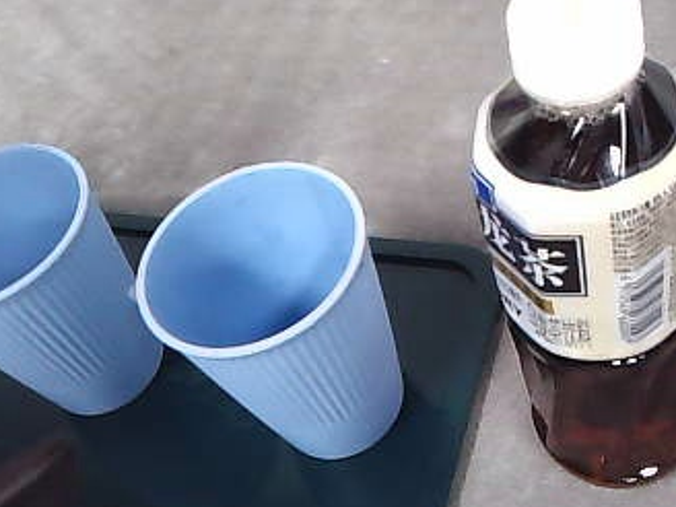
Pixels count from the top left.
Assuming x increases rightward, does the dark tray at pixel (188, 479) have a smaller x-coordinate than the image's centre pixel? yes
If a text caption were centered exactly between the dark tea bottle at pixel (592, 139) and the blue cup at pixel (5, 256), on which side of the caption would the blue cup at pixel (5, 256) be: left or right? left
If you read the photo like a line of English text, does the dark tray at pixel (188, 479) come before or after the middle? before
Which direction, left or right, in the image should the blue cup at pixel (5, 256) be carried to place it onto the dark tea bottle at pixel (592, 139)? right
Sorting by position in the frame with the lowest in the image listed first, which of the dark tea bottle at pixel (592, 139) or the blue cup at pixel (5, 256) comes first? the blue cup
